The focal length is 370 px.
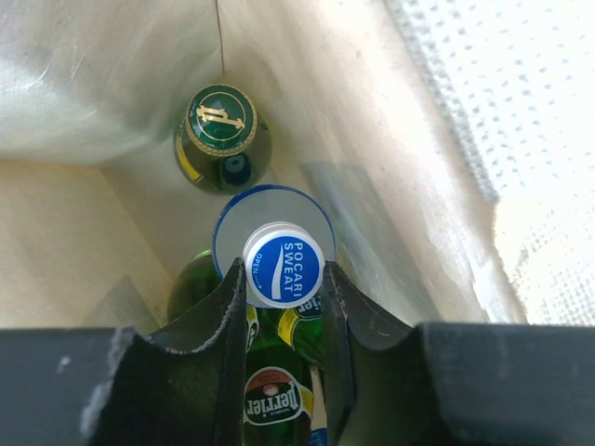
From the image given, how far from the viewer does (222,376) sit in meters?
0.07

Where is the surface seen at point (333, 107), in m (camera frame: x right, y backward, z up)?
(0.009, -0.091, 0.029)

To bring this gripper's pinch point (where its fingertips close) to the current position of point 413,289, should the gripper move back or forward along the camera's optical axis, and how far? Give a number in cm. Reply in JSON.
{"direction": "back", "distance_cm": 3.5}

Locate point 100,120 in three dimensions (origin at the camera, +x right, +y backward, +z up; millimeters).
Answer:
(-75, -137, 40)

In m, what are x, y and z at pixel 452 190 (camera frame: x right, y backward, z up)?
(0.027, -0.064, 0.006)

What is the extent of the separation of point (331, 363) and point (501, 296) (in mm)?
54

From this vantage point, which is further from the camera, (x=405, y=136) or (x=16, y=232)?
(x=16, y=232)

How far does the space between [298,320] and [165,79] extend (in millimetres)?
150

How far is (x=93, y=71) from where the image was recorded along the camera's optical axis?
107mm

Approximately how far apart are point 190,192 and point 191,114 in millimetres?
182

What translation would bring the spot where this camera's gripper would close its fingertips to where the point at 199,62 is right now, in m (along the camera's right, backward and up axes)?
(-0.049, -0.044, 0.105)

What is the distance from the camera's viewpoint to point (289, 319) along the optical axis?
230mm

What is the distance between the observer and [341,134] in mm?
97

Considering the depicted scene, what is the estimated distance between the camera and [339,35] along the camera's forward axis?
0.07 m

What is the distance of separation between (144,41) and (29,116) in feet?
0.15

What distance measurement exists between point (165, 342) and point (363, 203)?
73mm

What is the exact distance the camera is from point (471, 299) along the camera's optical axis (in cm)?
7.6

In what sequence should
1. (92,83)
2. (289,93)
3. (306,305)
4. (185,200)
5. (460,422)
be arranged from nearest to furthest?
(460,422)
(92,83)
(289,93)
(306,305)
(185,200)

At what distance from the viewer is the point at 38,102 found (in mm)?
100

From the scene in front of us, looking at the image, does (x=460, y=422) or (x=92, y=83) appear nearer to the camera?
(x=460, y=422)

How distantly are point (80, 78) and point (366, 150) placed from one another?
85 millimetres

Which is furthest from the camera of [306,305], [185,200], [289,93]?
[185,200]

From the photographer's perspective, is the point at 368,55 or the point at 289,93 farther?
the point at 289,93

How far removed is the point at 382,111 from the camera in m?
0.07

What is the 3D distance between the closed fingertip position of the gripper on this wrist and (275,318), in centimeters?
11.0

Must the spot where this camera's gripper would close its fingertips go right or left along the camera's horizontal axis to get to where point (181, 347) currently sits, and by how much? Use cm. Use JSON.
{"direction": "left", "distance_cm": 1.8}

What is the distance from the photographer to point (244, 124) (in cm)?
14.4
